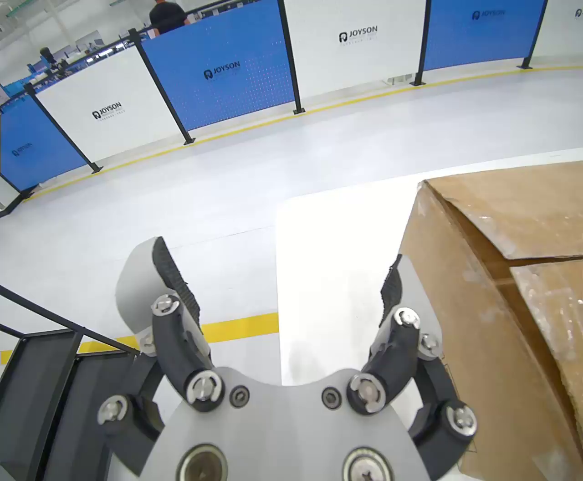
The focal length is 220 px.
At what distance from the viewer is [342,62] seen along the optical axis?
2.26m

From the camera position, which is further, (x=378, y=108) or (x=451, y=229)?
(x=378, y=108)

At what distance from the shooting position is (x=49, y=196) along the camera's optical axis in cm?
257.2

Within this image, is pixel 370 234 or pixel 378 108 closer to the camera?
pixel 370 234

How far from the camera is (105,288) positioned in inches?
53.95

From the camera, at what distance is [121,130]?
8.056 feet

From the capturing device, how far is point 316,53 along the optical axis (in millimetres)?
2181

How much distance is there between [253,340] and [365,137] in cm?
183.0

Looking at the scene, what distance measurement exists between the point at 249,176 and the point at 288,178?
1.190 ft

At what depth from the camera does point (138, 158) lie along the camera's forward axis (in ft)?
8.77

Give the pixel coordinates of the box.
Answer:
[501,291]

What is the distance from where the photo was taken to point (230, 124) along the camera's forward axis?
263.4cm

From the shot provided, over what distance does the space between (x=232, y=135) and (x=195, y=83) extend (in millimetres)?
641

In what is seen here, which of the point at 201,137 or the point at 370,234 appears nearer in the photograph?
the point at 370,234

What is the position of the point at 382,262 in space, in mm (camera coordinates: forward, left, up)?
(335, -155, -26)

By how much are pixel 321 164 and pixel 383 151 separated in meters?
0.49

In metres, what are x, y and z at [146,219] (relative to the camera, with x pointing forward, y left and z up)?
(1.759, 1.114, 0.208)

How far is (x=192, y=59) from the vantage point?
2104mm
